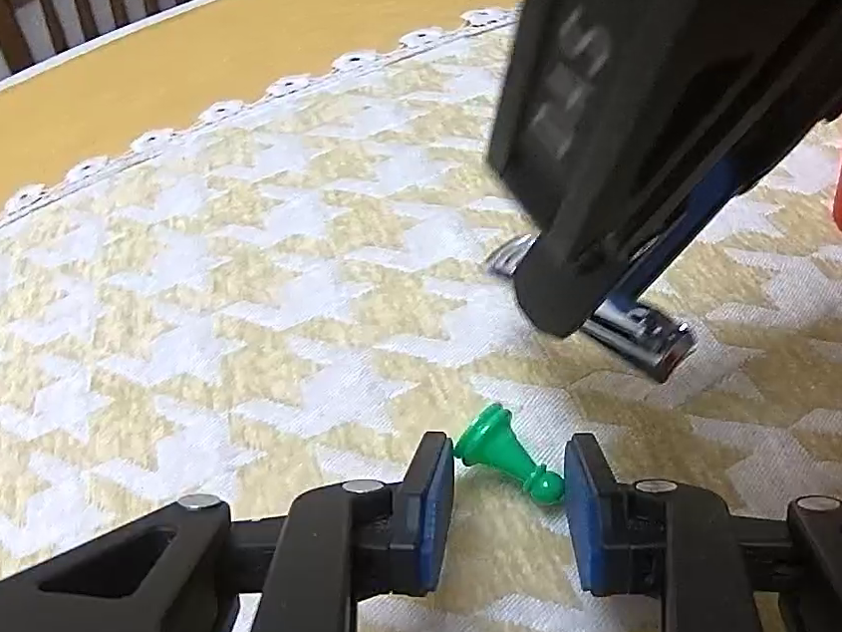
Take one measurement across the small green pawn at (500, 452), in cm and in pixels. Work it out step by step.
True span ≈ 2.8 cm
Edge pixels: (471, 422), (554, 506)
Span in pixels = √((554 − 471)² + (506 − 422)²) = 118 px
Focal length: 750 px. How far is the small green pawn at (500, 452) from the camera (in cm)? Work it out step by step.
Distance = focal length × true span ÷ span in pixels = 750 × 2.8 ÷ 118 = 17.8 cm
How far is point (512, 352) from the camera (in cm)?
20.7
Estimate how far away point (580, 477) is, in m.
0.12
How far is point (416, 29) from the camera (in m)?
0.37
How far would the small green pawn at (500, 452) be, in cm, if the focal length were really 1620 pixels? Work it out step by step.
Distance = focal length × true span ÷ span in pixels = 1620 × 2.8 ÷ 118 = 38.4 cm
